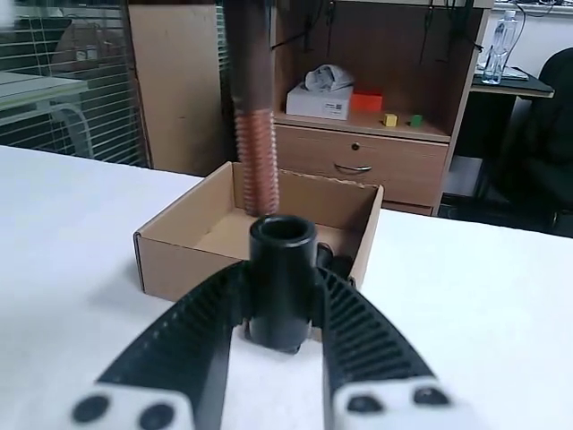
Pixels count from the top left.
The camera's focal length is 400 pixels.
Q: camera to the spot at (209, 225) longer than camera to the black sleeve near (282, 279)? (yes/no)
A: yes
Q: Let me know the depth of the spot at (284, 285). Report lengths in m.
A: About 0.128 metres from the camera.
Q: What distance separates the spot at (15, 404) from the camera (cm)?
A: Roughly 24.5 centimetres.
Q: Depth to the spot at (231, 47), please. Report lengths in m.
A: 0.101 metres or so.
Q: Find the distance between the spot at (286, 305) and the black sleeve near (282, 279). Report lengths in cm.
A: They're about 1.0 centimetres apart.
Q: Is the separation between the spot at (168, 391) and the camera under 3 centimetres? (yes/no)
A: no
